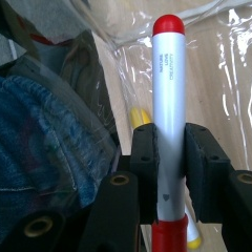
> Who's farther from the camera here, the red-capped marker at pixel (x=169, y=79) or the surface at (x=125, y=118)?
The surface at (x=125, y=118) is further away.
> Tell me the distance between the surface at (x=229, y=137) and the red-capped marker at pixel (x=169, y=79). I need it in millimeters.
Somewhere around 123 millimeters.
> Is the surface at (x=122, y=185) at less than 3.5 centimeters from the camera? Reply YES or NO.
NO.
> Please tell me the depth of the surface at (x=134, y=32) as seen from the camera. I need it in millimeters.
About 212 millimeters.
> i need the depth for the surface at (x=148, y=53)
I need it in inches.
Around 8.4 inches.
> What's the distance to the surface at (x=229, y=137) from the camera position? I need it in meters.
0.194 meters from the camera.
